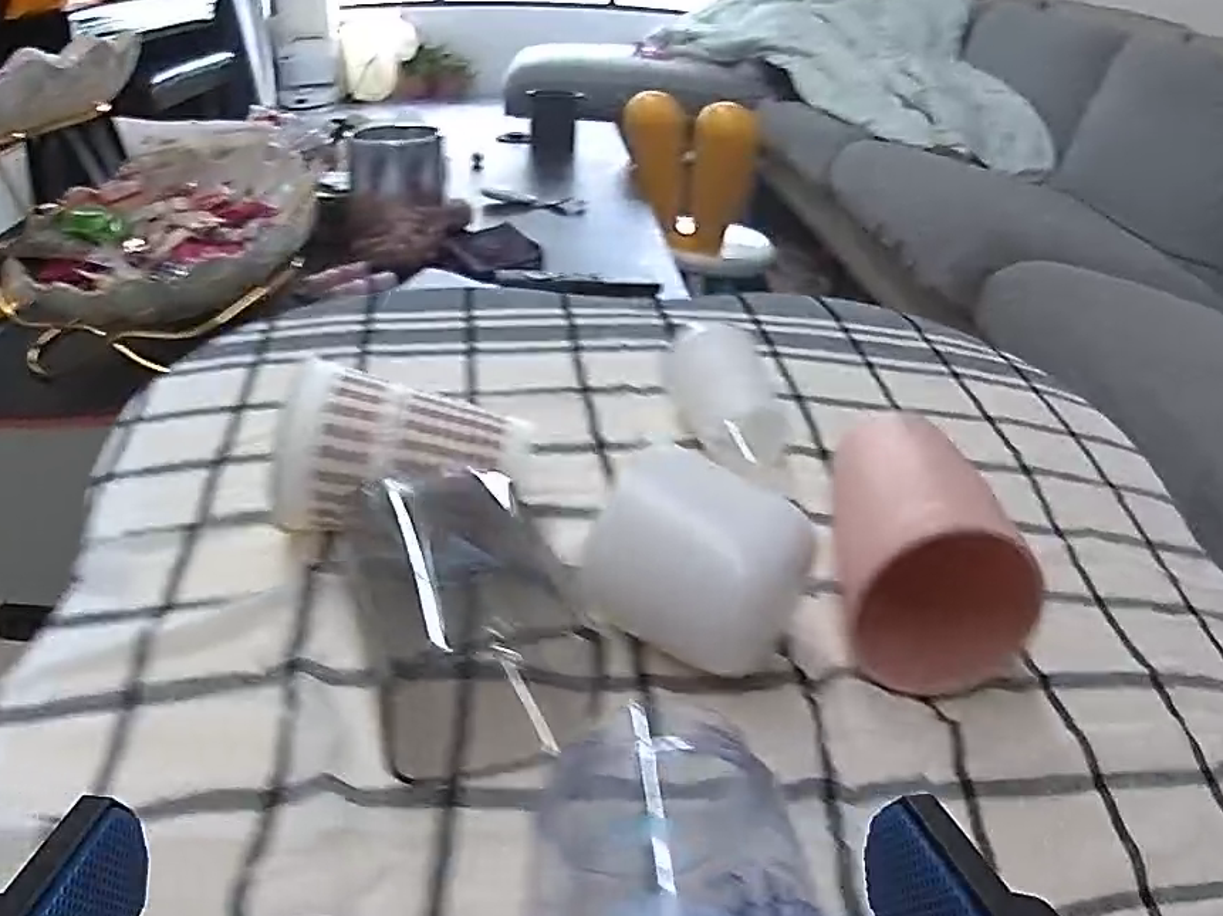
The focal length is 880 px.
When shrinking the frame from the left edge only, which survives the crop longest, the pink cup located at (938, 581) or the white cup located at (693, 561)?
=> The pink cup
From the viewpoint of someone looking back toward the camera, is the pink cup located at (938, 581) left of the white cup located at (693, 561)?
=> Yes
